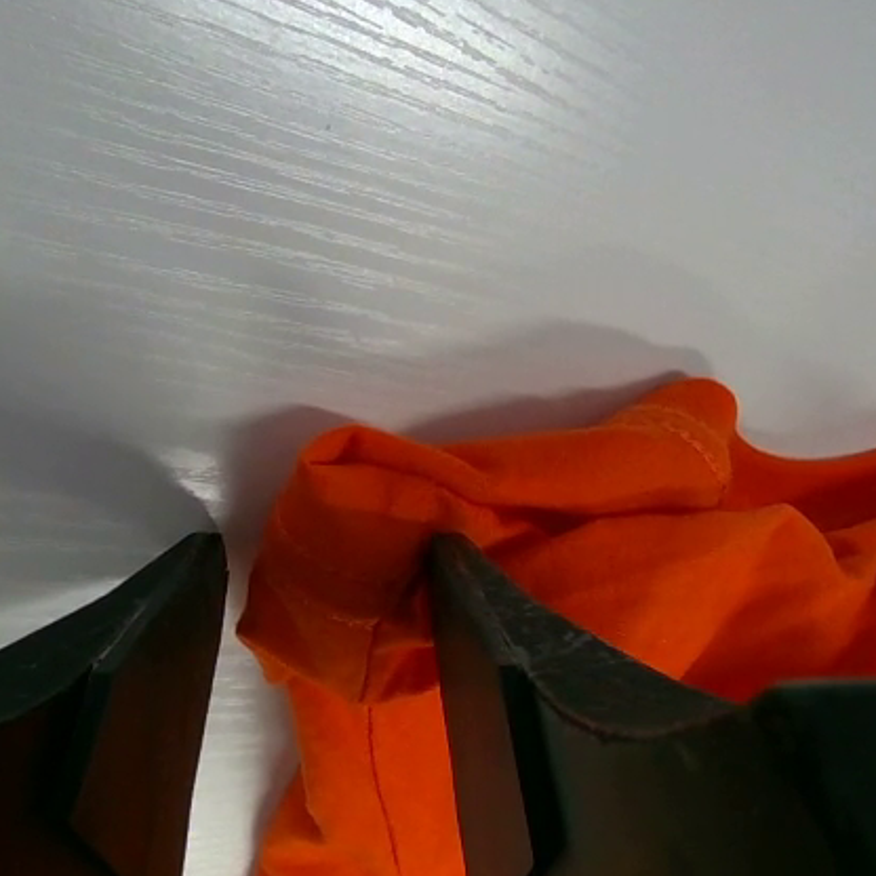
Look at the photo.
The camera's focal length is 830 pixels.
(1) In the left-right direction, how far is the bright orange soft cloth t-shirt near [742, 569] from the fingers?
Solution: 0.091 meters right
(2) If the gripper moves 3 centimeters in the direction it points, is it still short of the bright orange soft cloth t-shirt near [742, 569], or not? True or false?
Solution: False
